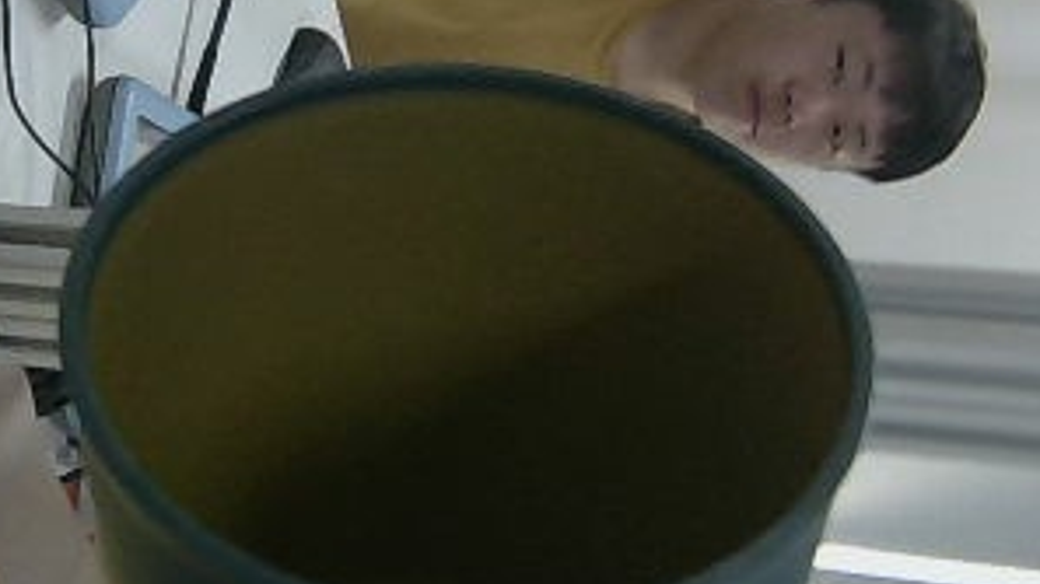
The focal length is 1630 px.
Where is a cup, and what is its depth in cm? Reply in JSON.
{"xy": [467, 372], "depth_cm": 19.4}
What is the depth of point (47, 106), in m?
0.924
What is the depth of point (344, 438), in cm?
20.2
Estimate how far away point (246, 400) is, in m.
0.193
